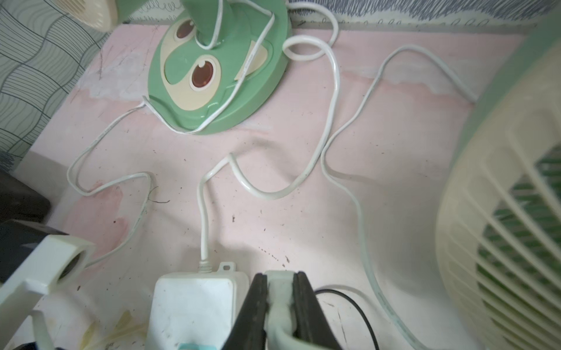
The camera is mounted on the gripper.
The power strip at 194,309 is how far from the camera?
0.15 metres
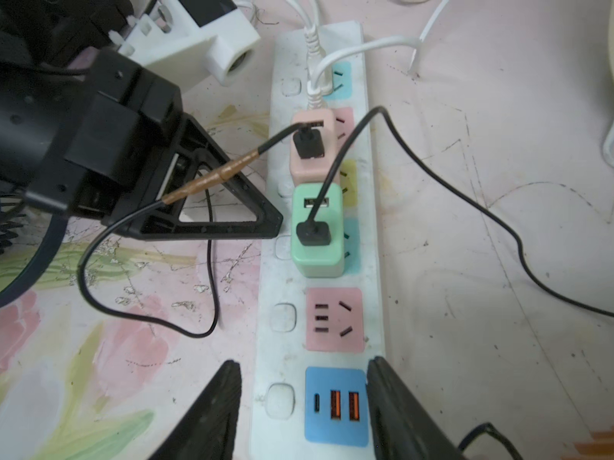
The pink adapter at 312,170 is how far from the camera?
0.13 metres
